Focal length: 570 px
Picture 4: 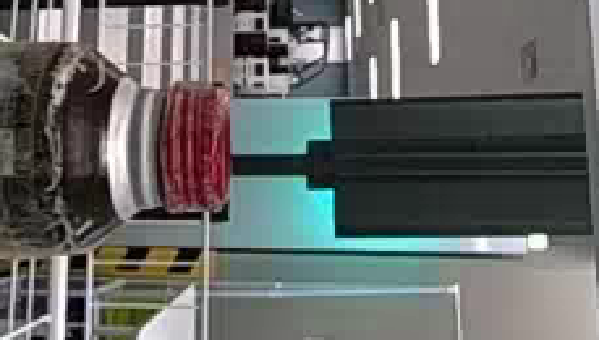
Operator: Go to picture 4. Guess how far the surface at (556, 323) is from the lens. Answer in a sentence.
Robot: The camera is separated from the surface at (556, 323) by 2.03 meters.
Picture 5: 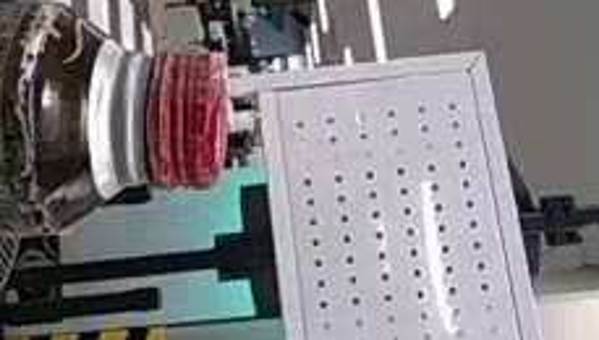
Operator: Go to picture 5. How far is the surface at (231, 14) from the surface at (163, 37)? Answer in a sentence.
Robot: The surface at (231, 14) and the surface at (163, 37) are 3.10 meters apart.
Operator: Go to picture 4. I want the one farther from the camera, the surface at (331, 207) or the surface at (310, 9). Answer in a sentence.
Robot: Between the surface at (331, 207) and the surface at (310, 9), the greater distance from the camera belongs to the surface at (310, 9).
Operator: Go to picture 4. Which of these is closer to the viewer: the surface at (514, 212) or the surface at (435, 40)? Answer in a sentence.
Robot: Out of the surface at (514, 212) and the surface at (435, 40), closest to the camera is the surface at (514, 212).
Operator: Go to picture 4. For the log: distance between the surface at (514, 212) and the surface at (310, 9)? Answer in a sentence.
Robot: The distance separating the surface at (514, 212) and the surface at (310, 9) is roughly 8.72 meters.
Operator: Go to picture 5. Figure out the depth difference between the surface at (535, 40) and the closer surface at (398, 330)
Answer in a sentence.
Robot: How much farther the surface at (535, 40) is than the surface at (398, 330) from the camera: 2.66 meters.
